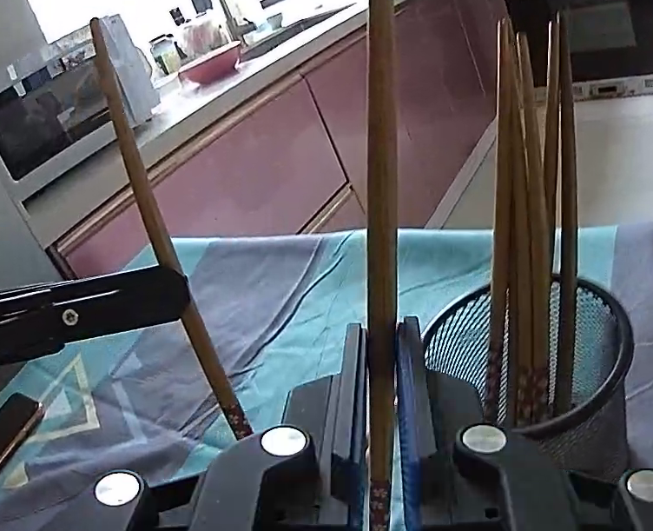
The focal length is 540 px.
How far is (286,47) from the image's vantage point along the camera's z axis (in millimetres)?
1211

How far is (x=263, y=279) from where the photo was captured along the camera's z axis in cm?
49.4

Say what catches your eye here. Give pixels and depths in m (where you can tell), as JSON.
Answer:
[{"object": "mesh cup", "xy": [582, 363]}, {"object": "phone", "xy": [4, 433], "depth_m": 0.441}]

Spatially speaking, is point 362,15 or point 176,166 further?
point 362,15

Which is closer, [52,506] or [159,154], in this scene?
[52,506]

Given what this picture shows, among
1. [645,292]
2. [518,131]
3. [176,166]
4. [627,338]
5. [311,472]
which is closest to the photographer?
[311,472]

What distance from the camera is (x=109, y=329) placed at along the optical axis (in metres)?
0.15

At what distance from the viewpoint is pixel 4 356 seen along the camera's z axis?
0.13 meters

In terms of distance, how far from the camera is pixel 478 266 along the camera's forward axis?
0.38 m

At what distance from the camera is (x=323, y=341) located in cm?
39.6

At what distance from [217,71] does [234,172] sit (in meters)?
0.34

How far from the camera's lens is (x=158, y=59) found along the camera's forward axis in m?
1.49

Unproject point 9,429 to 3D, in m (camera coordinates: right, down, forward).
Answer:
(-0.314, 0.168, 0.445)

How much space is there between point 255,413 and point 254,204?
76.5 cm

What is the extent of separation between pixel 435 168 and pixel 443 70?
37.6cm

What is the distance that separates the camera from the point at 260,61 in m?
1.19

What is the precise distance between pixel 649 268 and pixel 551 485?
0.947 ft

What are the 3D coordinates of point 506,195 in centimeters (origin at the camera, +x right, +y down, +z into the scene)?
(7.4, -2.8, 21.1)
